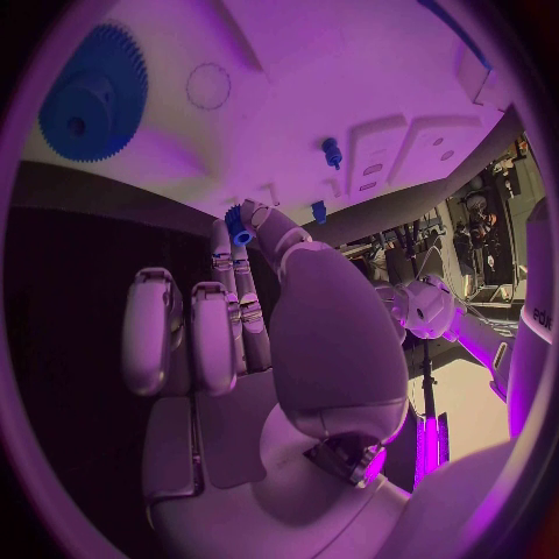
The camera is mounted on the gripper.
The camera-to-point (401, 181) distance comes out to 177 mm.
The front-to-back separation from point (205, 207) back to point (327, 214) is 117 mm.
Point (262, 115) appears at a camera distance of 82 mm.
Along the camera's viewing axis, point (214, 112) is 70 mm out.
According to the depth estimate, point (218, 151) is 98 mm from the camera.
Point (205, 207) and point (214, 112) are 101 mm apart.
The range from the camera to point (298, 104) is 78 mm.
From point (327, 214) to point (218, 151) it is 228 mm.
